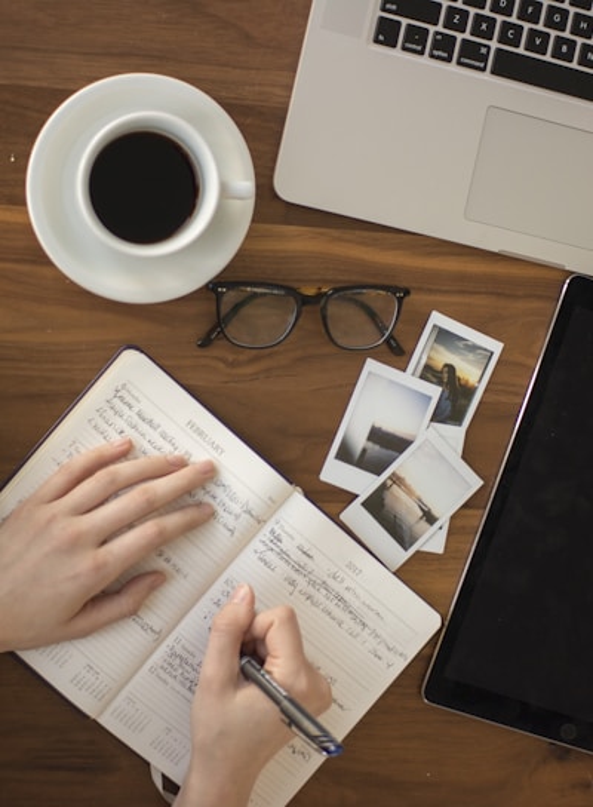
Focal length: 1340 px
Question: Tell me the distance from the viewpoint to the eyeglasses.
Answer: 0.921 m

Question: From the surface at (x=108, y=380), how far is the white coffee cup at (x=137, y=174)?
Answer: 0.146 m

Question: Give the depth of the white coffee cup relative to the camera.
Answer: 0.842 m

